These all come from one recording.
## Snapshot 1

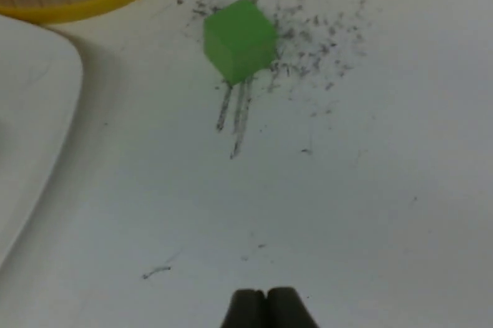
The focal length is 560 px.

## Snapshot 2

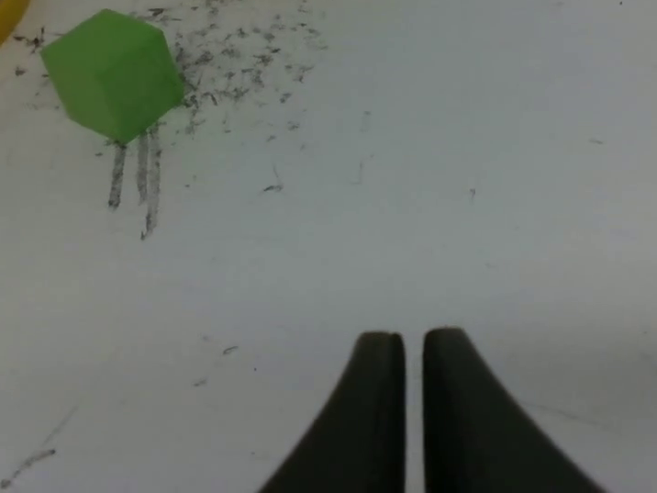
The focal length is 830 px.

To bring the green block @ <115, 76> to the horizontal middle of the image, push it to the right.
